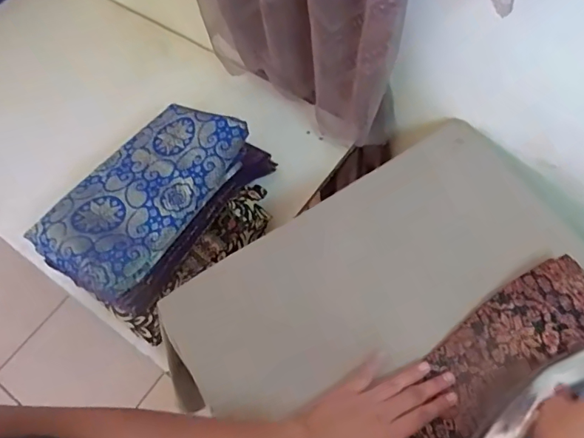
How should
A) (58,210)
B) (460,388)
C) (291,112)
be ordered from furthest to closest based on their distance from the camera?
(291,112) > (58,210) > (460,388)

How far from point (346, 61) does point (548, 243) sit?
381 mm

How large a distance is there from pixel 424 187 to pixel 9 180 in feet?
2.470

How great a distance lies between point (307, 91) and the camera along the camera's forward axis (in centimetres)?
79.0

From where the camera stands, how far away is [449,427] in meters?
0.476

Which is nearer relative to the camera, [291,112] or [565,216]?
[565,216]

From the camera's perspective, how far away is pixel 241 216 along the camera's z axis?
2.202 ft

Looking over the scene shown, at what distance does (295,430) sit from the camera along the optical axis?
0.436 metres

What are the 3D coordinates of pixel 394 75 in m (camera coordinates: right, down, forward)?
(0.145, -0.203, 0.671)

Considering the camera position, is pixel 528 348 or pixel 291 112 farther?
pixel 291 112

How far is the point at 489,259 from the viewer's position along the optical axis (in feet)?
2.273

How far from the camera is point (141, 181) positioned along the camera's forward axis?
658 millimetres

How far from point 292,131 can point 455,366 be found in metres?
0.472

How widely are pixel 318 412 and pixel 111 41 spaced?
83.9cm

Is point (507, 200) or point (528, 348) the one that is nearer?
point (528, 348)

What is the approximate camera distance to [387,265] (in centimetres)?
69.4

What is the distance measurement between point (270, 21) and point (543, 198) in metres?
0.441

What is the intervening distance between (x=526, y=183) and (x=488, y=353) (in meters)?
0.250

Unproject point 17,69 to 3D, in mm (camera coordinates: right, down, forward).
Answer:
(-547, -298, 942)

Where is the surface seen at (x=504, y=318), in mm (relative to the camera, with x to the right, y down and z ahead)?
(234, 110, 521)

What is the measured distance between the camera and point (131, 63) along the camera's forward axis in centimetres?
93.8

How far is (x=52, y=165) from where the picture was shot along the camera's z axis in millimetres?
893

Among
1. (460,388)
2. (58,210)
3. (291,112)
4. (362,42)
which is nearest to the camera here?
(460,388)
